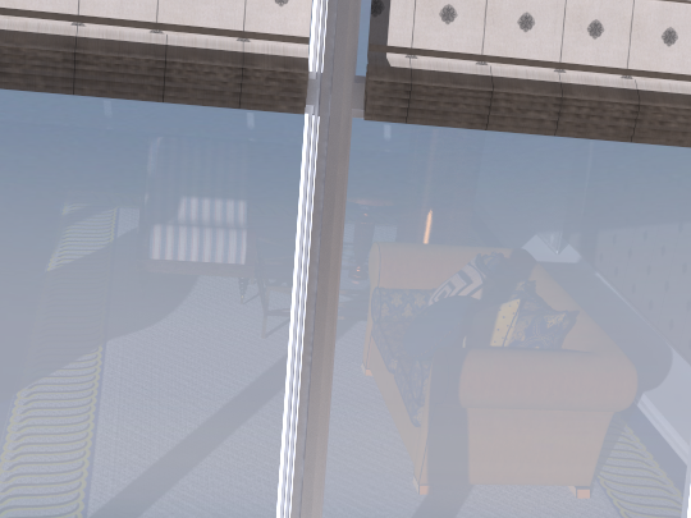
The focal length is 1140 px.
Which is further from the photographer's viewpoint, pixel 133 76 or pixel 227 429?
pixel 227 429

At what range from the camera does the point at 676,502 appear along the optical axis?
26052 millimetres

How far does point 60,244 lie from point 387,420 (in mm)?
8217

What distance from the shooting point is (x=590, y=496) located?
85.3 feet

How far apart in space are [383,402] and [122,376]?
19.2 ft

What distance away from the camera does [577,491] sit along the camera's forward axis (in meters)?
26.0

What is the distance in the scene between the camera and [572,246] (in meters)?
27.1

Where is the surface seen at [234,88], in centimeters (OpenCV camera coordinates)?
(-34, -53, 352)

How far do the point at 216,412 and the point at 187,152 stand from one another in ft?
19.7

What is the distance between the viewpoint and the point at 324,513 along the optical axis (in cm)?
2511

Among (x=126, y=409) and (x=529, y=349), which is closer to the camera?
(x=126, y=409)

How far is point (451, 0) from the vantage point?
366 centimetres

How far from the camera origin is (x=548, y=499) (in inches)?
1022

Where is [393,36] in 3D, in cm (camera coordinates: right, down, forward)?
(15, -71, 364)

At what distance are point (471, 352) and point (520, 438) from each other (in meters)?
2.27

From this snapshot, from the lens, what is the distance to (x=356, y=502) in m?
25.3

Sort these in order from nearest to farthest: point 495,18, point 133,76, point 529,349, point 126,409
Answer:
point 133,76, point 495,18, point 126,409, point 529,349

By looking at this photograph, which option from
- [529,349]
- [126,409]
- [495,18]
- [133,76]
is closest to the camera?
[133,76]

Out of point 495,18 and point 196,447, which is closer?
point 495,18

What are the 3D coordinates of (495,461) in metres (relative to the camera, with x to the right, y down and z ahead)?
(3.46, 4.65, 25.99)

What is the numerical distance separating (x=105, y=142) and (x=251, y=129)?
3.43 meters

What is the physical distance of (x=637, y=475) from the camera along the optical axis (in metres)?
26.1

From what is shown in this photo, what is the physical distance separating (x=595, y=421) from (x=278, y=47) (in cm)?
2387
